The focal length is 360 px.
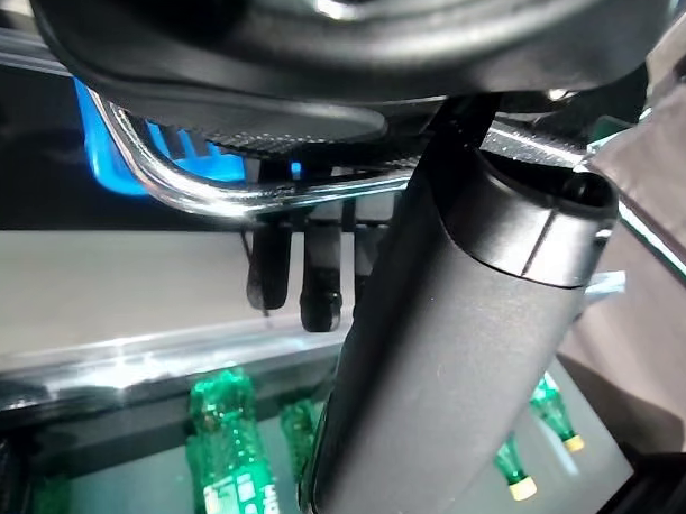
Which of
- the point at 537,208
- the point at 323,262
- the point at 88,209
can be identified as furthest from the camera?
the point at 88,209

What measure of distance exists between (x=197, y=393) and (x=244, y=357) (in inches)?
1.83

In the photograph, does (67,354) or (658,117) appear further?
(658,117)

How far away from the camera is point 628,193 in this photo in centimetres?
77.7

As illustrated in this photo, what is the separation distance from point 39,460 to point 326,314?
13.33 inches

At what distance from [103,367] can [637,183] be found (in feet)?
3.214

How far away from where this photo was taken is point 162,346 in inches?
11.45

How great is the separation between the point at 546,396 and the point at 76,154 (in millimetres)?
638

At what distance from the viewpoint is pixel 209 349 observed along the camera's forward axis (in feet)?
1.010

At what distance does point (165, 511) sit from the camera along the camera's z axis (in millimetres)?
420

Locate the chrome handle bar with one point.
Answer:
[235, 192]

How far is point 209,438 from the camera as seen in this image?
0.959 feet

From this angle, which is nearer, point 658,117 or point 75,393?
point 75,393

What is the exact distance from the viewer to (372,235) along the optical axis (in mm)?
169

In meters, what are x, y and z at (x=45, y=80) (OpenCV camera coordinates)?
(-0.281, -0.167, 0.350)

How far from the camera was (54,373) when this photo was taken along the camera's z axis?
256mm

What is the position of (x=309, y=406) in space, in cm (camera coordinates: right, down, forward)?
(-4.5, 20.0, 48.9)

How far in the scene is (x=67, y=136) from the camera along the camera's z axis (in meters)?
0.378
